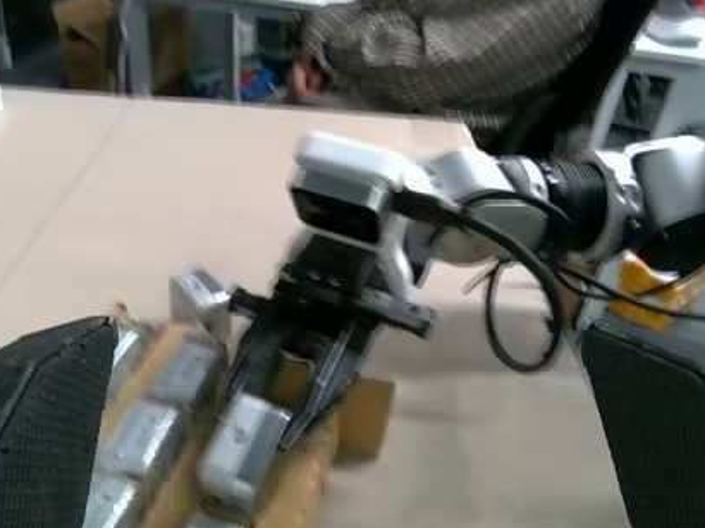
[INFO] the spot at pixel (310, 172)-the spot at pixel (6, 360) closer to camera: The spot at pixel (6, 360).
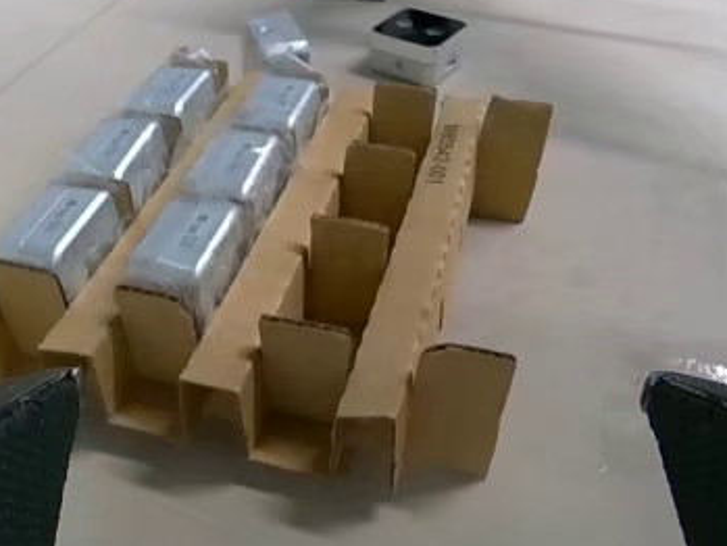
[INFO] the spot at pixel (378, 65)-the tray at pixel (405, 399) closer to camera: The tray at pixel (405, 399).
